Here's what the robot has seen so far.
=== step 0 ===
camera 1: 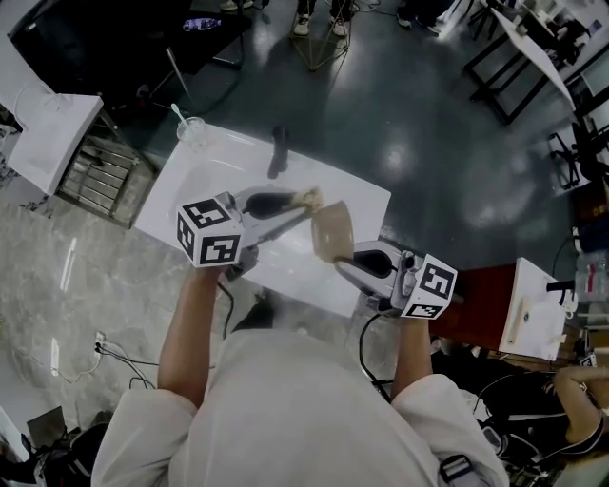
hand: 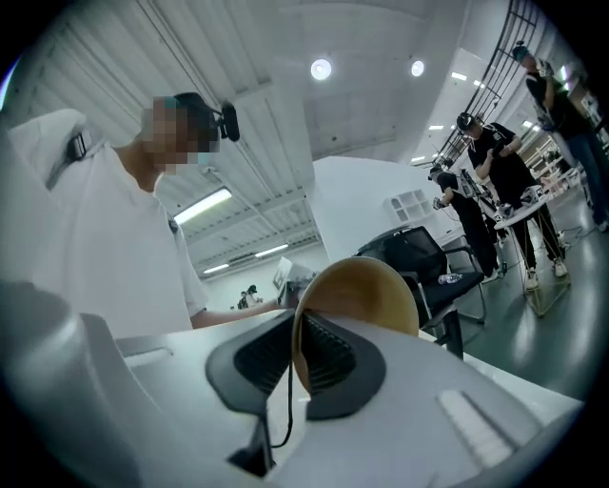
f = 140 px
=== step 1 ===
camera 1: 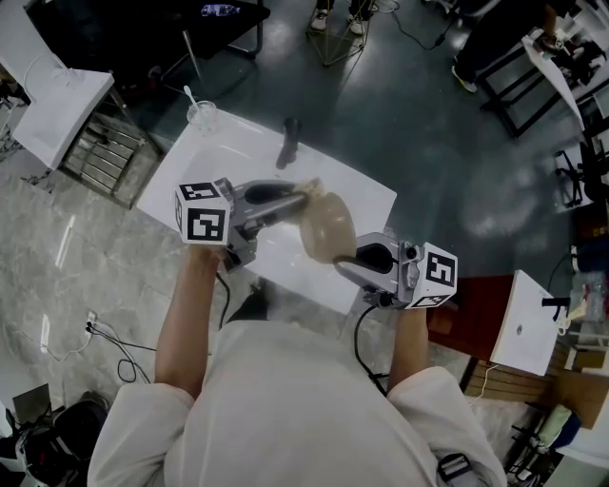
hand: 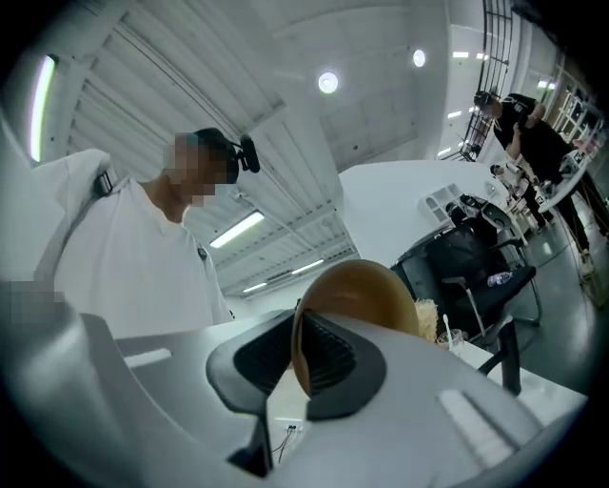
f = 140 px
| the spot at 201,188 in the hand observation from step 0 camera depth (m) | 2.1 |
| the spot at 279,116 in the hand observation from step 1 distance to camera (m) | 1.2 |
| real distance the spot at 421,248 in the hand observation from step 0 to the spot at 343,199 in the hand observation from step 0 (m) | 2.1 |
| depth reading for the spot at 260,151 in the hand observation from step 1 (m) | 1.7 |
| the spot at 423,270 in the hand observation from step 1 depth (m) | 1.1 |
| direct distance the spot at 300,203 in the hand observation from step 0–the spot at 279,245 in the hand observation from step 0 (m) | 2.1 |
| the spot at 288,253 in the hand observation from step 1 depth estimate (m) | 4.5 |
